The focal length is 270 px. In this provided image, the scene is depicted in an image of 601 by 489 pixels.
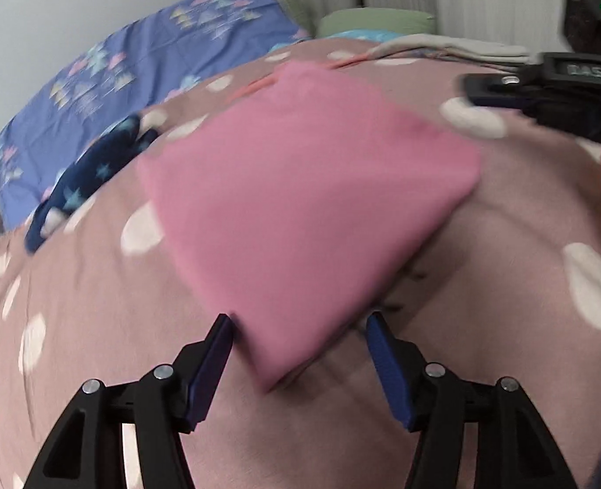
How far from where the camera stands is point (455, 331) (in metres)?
0.109

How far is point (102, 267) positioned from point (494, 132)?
0.364m

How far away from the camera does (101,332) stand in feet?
0.492

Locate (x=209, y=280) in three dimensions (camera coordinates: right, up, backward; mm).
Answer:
(-51, -20, -144)

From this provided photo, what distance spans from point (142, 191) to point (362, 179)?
0.763 feet

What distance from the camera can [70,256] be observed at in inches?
8.81

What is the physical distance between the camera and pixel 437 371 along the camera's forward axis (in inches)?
2.78

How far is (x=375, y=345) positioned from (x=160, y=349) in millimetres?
117

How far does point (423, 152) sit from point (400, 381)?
15.1 cm

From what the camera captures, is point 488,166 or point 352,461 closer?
point 352,461

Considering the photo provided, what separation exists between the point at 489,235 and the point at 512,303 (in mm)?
44

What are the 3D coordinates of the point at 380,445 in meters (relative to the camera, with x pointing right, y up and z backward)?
(0.033, -0.084, -0.086)

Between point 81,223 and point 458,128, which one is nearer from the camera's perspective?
point 458,128

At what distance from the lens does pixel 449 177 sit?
0.487ft

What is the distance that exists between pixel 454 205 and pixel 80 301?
0.300m

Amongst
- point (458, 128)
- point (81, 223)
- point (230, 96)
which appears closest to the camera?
point (458, 128)

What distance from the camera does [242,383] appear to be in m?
0.116

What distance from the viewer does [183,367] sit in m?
0.077

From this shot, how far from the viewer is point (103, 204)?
0.890ft

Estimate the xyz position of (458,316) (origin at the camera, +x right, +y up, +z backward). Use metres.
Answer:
(0.078, -0.035, -0.113)

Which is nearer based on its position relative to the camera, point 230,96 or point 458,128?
point 458,128

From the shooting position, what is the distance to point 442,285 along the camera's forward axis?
4.94 inches

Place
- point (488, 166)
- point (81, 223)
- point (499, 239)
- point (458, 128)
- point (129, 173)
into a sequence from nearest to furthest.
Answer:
point (499, 239) → point (488, 166) → point (458, 128) → point (81, 223) → point (129, 173)
